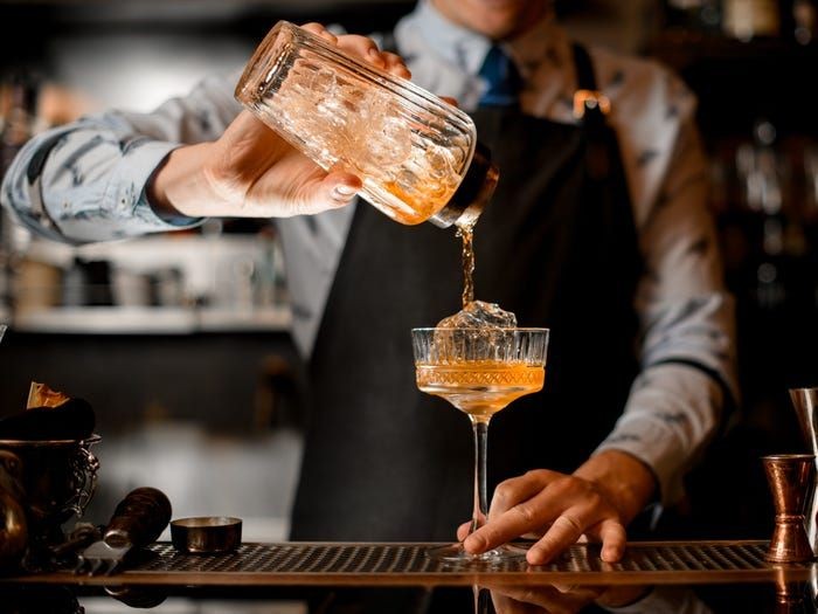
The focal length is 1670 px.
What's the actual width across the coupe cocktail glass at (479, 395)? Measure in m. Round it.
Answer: Approximately 0.10m.
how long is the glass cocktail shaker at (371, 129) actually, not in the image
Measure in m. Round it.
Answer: 0.21m end to end.
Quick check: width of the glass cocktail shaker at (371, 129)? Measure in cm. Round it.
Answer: Just about 8cm.
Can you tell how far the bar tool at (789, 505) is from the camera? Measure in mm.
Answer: That's 1268mm.
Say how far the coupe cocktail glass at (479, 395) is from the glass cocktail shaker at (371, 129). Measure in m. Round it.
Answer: roughly 0.23m
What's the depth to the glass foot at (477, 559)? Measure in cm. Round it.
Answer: That's 131cm.
